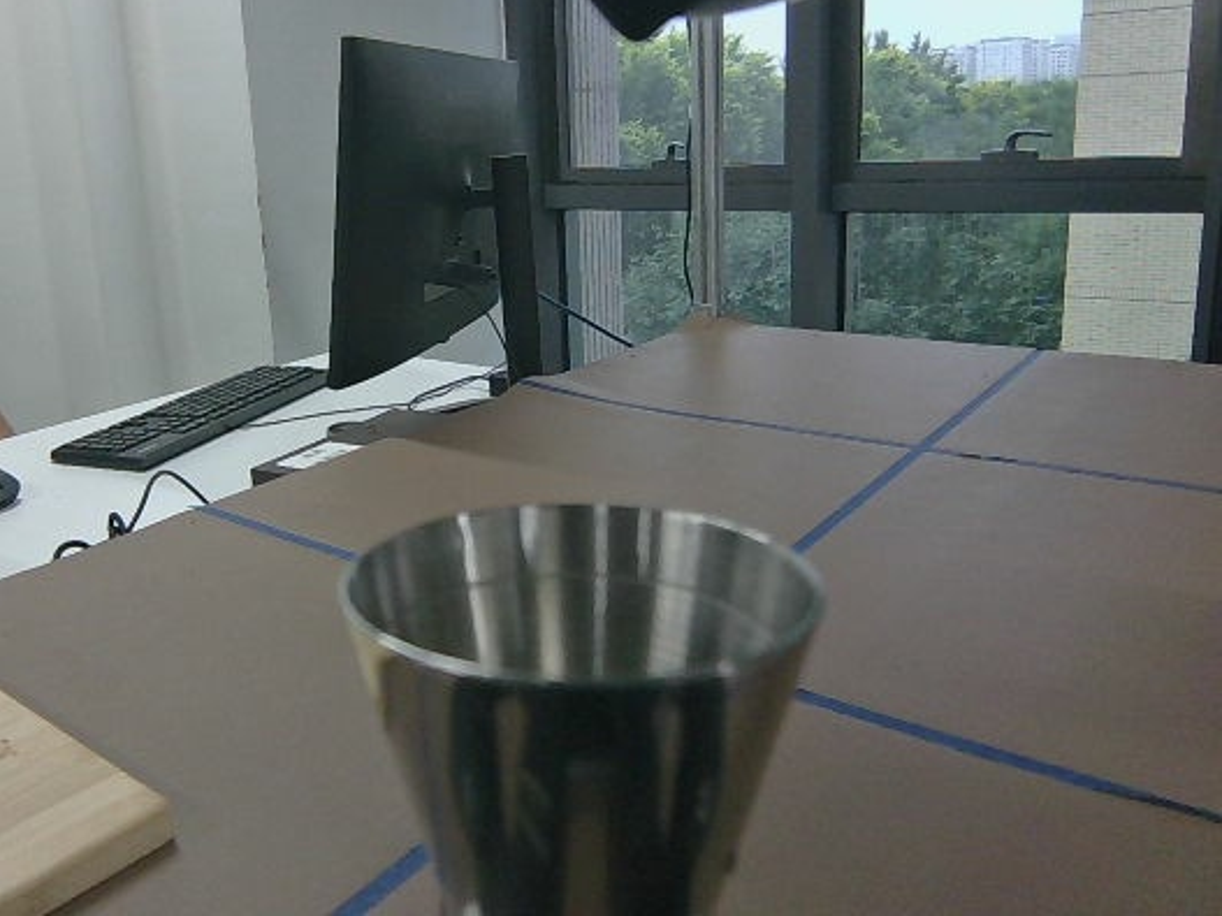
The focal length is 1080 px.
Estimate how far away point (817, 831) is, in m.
0.414
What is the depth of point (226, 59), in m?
2.380
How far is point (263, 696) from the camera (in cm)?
53.4
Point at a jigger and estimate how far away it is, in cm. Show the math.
Position in the image: (534, 743)
Endpoints: (379, 710), (782, 710)
Span in pixels = 782 − 379 = 403 px
True span ≈ 8.8 cm
Depth = focal length × true span / span in pixels = 1080 × 8.8 / 403 = 23.6 cm
